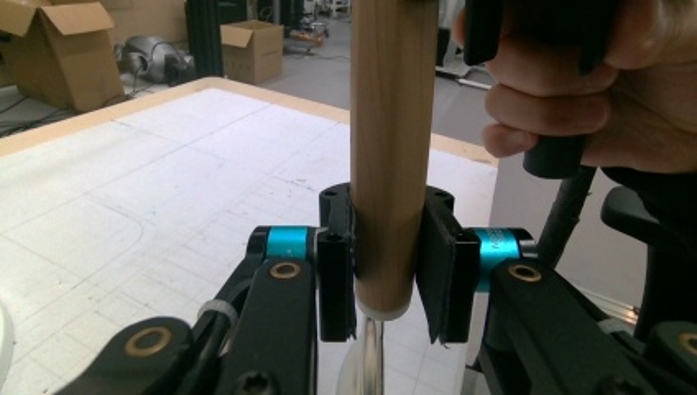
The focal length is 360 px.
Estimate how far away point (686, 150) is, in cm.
16.0
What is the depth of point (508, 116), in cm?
15.2
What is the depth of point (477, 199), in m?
0.420
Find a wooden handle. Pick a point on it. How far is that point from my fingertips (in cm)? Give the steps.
Where the fingertips would meet: pixel (379, 220), depth ~ 11.4 cm
Wooden handle: pixel (393, 23), depth ~ 7.4 cm
Forward = object depth - fingertip depth = 7.4 - 11.4 = -4.0 cm
Right of the fingertips ~ 0.0 cm
Down from the fingertips ~ -4.4 cm
Distance = sqrt(forward**2 + right**2 + down**2) = sqrt((-4.0)**2 + 0.0**2 + (-4.4)**2) = 5.9 cm
